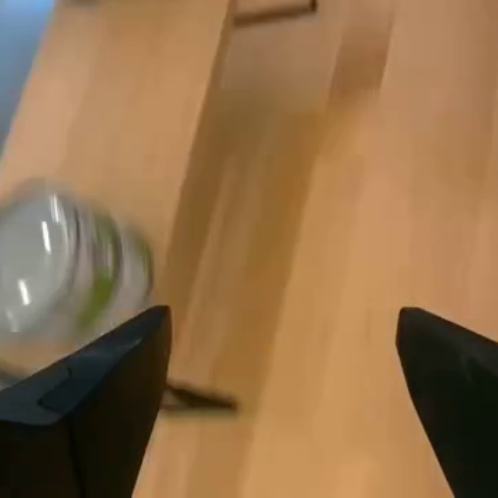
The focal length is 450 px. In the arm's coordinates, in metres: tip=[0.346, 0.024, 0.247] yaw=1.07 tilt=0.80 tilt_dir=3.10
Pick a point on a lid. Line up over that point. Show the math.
Lid: pixel (26, 255)
Spot straight below the gripper: (396, 388)
Gap right in the picture ≈ -0.182 m
Gap up in the picture ≈ 0.072 m
Picture right, in the arm's axes = (cos(yaw), sin(yaw)) = (cos(1.07), sin(1.07)) = (0.480, 0.877)
Picture up, in the arm's axes = (-sin(yaw), cos(yaw)) = (-0.877, 0.480)
Move = gap right × picture right + gap up × picture up = -0.182 × (0.480, 0.877) + 0.072 × (-0.877, 0.480) = (-0.151, -0.125) m
Goal = tip + move = (0.346, 0.024) + (-0.151, -0.125) = (0.195, -0.101) m
Length of the move = √((-0.151)² + (-0.125)²) = 0.196 m
Already lined up (within 0.02 m)? 0.196 ≥ 0.02, so no
